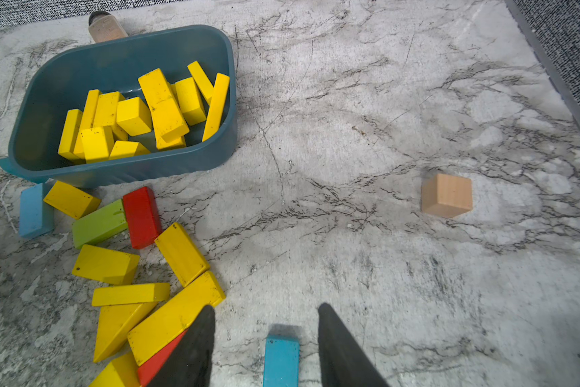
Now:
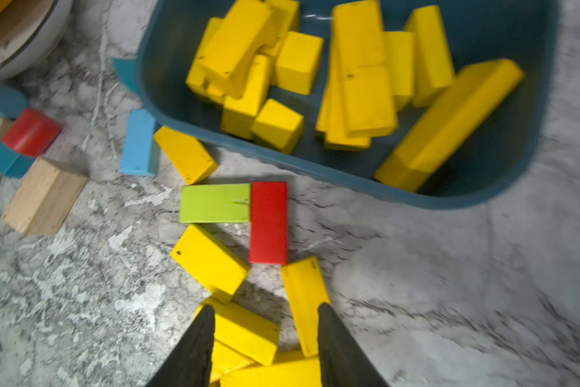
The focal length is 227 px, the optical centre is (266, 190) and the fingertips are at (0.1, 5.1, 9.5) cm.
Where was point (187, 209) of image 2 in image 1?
[79, 236]
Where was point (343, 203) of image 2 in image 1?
[190, 184]
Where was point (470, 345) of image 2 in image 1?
[285, 227]
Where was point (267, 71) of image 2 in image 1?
[114, 127]
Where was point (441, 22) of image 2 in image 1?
[200, 67]
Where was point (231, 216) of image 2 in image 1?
[113, 224]
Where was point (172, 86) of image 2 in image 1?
[49, 160]
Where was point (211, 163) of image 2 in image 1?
[91, 198]
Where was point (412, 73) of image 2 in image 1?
[197, 96]
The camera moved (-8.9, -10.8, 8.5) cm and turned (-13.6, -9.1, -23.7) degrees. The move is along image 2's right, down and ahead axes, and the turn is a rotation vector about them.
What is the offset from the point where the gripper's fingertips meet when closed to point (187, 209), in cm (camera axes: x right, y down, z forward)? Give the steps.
Match in image 1: (79, 236)
Lens distortion: small
With the camera's turn undone = (79, 236) rotated by (13.6, 9.1, 23.7) degrees = (138, 116)
Parallax in y = 116 - 209 = -93 px
Pixels from centre = 116 - 190 = -74 px
Depth = (focal length · move down - pixels from centre · move ahead) / parallax = (227 · (-10.8) - (-74) · 8.5) / (-93) = (-2451.6 - (-629)) / (-93) = -1822.6 / (-93) = 19.6 cm
Right of the camera = (x - centre x) · depth / focal length = (187 - 266) · 19.6 / 227 = -6.8 cm
Down from the camera = (y - centre y) · depth / focal length = (209 - 190) · 19.6 / 227 = 1.6 cm
From the fingertips = (right, down, depth) - fingertips = (-6.8, 1.6, 19.6) - (0.1, 5.1, 9.5) = (-6.9, -3.5, 10.1) cm
Between the fingers? no
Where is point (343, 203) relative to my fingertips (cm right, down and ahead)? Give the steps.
Match in image 1: (190, 184)
Lens distortion: small
With the camera's turn undone = (190, 184) rotated by (13.6, 9.1, 23.7) degrees = (245, 108)
Parallax in x = 245 - 343 = -98 px
Pixels from centre = 245 - 266 = -21 px
Depth = (focal length · move right - pixels from centre · move ahead) / parallax = (227 · (-8.9) - (-21) · 8.5) / (-98) = (-2020.3 - (-178.5)) / (-98) = -1841.8 / (-98) = 18.8 cm
Right of the camera = (x - centre x) · depth / focal length = (343 - 266) · 18.8 / 227 = 6.4 cm
Down from the camera = (y - centre y) · depth / focal length = (203 - 190) · 18.8 / 227 = 1.1 cm
From the fingertips = (right, down, depth) - fingertips = (6.4, 1.1, 18.8) - (0.1, 5.1, 9.5) = (6.3, -4.0, 9.3) cm
Between the fingers? no
